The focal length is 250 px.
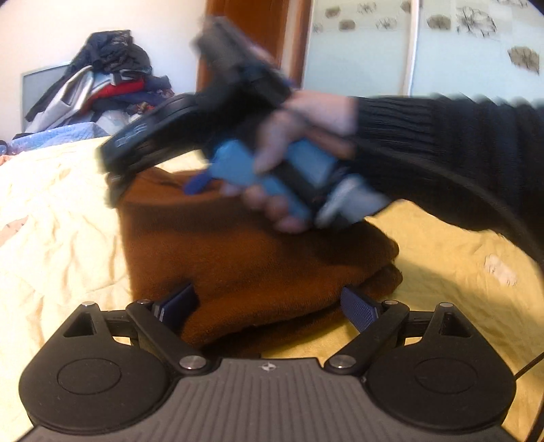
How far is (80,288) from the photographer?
170 millimetres

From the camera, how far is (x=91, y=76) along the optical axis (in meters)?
1.25

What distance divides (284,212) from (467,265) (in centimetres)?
29.5

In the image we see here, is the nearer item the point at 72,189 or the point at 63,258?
the point at 63,258

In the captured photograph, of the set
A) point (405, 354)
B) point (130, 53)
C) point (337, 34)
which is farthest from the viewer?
point (130, 53)

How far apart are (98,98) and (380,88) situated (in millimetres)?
1812

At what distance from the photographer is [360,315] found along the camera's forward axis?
0.377ft

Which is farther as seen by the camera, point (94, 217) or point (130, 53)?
point (130, 53)

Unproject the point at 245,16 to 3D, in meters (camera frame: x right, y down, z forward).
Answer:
(-0.235, -2.148, 1.894)

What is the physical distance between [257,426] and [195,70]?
264.6 cm

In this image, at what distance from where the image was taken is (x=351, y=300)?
126 mm

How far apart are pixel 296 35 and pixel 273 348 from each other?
1.71 meters

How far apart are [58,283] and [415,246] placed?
0.41 m

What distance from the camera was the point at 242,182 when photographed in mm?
190

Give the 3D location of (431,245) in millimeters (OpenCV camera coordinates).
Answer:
(233, 19, 319)

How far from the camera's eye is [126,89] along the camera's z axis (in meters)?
1.46

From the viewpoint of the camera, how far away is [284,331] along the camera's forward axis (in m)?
0.17

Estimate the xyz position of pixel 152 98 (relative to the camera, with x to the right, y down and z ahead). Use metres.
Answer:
(-0.934, -1.062, 1.702)

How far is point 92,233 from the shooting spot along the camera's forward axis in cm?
23.3

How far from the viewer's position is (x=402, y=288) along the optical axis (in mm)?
239

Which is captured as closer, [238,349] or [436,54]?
[238,349]

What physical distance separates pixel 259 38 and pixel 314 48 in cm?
125.3

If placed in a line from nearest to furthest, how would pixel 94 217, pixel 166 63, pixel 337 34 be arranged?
pixel 94 217
pixel 337 34
pixel 166 63
